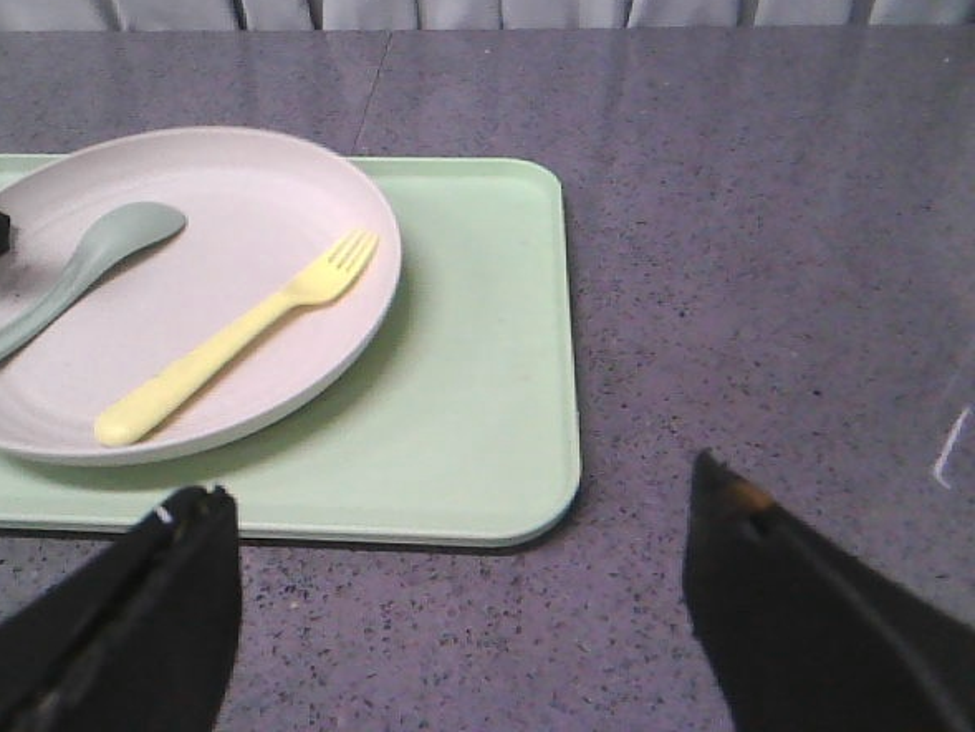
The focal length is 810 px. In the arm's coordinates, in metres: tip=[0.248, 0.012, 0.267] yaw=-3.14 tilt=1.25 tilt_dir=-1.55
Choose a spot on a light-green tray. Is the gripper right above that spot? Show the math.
Light-green tray: pixel (442, 441)
Where the gripper would land: below the image
Gap right in the image ≈ -0.015 m
Gap up in the image ≈ 0.159 m
Image right, in the arm's axes = (cos(yaw), sin(yaw)) = (cos(-3.14), sin(-3.14)) = (-1.000, -0.002)
Image up, in the arm's axes = (-sin(yaw), cos(yaw)) = (0.002, -1.000)
Move = gap right × image right + gap up × image up = -0.015 × (-1.000, -0.002) + 0.159 × (0.002, -1.000) = (0.015, -0.159) m
Target = tip + move = (0.248, 0.012) + (0.015, -0.159) = (0.263, -0.147) m
Length of the move = √(0.015² + (-0.159)²) = 0.160 m
Lined up (within 0.02 m)? 0.160 ≥ 0.02, so no
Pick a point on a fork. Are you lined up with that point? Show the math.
Fork: pixel (126, 421)
Where the gripper would land: below the image
Gap right in the image ≈ -0.144 m
Gap up in the image ≈ 0.164 m
Image right, in the arm's axes = (cos(yaw), sin(yaw)) = (cos(-3.14), sin(-3.14)) = (-1.000, -0.002)
Image up, in the arm's axes = (-sin(yaw), cos(yaw)) = (0.002, -1.000)
Move = gap right × image right + gap up × image up = -0.144 × (-1.000, -0.002) + 0.164 × (0.002, -1.000) = (0.144, -0.164) m
Target = tip + move = (0.248, 0.012) + (0.144, -0.164) = (0.392, -0.152) m
Length of the move = √(0.144² + (-0.164)²) = 0.218 m
Lined up (within 0.02 m)? 0.218 ≥ 0.02, so no
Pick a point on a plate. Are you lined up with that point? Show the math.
Plate: pixel (267, 197)
Where the gripper would land: below the image
Gap right in the image ≈ -0.112 m
Gap up in the image ≈ 0.332 m
Image right, in the arm's axes = (cos(yaw), sin(yaw)) = (cos(-3.14), sin(-3.14)) = (-1.000, -0.002)
Image up, in the arm's axes = (-sin(yaw), cos(yaw)) = (0.002, -1.000)
Move = gap right × image right + gap up × image up = -0.112 × (-1.000, -0.002) + 0.332 × (0.002, -1.000) = (0.113, -0.332) m
Target = tip + move = (0.248, 0.012) + (0.113, -0.332) = (0.361, -0.320) m
Length of the move = √(0.113² + (-0.332)²) = 0.351 m
Lined up (within 0.02 m)? 0.351 ≥ 0.02, so no
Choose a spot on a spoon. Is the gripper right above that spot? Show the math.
Spoon: pixel (138, 226)
Where the gripper would land: below the image
Gap right in the image ≈ -0.176 m
Gap up in the image ≈ 0.300 m
Image right, in the arm's axes = (cos(yaw), sin(yaw)) = (cos(-3.14), sin(-3.14)) = (-1.000, -0.002)
Image up, in the arm's axes = (-sin(yaw), cos(yaw)) = (0.002, -1.000)
Move = gap right × image right + gap up × image up = -0.176 × (-1.000, -0.002) + 0.300 × (0.002, -1.000) = (0.177, -0.300) m
Target = tip + move = (0.248, 0.012) + (0.177, -0.300) = (0.425, -0.288) m
Length of the move = √(0.177² + (-0.300)²) = 0.348 m
Lined up (within 0.02 m)? 0.348 ≥ 0.02, so no
